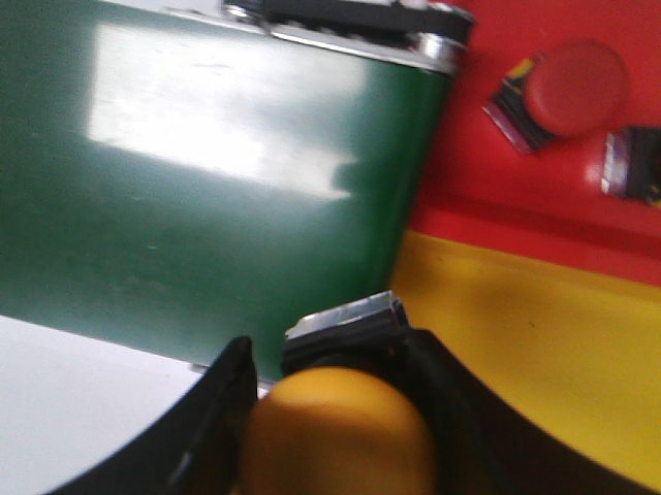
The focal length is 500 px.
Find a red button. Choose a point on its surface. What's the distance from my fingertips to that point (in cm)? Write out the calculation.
Where the fingertips would meet: pixel (337, 374), depth ~ 11.7 cm
Red button: pixel (576, 85), depth ~ 19.3 cm
Ahead = object depth - fingertip depth = 19.3 - 11.7 = 7.6 cm
Right of the fingertips ~ 9.1 cm
Down from the fingertips ~ -8.9 cm
Total distance = sqrt(ahead**2 + right**2 + down**2) = sqrt(7.6**2 + 9.1**2 + (-8.9)**2) = 14.8 cm
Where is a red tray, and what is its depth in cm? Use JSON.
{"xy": [540, 206], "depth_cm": 27.1}
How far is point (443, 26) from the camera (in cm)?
20.2
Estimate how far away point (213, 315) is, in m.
0.223
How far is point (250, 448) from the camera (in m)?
0.098
